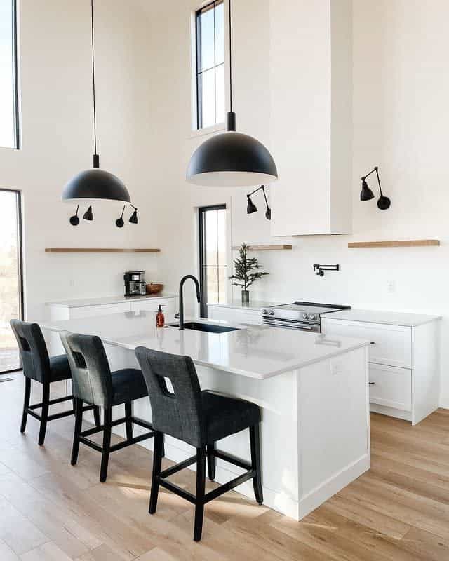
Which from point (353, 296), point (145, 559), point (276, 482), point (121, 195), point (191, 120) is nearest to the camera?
point (145, 559)

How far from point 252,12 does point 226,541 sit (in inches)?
224

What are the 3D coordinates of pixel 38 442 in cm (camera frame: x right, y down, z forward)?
(-141, 123, 356)

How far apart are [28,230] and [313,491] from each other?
4700mm

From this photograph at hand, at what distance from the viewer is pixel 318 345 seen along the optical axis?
2.81 metres

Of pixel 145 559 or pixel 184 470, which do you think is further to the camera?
pixel 184 470

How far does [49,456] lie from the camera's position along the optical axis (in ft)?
10.9

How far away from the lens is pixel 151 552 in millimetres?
2215

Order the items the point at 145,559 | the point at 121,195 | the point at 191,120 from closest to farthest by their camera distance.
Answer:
the point at 145,559
the point at 121,195
the point at 191,120

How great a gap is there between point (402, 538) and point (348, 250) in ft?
10.0

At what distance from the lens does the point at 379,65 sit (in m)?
4.50

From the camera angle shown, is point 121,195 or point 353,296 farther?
point 353,296

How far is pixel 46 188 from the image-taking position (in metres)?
5.95

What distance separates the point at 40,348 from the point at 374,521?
8.20 feet

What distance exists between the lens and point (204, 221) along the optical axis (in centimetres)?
666

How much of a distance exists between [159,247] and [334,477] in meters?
5.10

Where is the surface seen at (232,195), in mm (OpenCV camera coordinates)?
(104, -1095, 6070)

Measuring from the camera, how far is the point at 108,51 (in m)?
6.57

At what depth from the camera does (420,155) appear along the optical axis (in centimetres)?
426

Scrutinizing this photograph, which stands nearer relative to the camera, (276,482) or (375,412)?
(276,482)

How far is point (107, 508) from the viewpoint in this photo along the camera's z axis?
2607 mm

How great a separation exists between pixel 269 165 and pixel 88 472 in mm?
2269

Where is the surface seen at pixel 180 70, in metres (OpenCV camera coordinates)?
(-0.63, -3.01, 6.73)
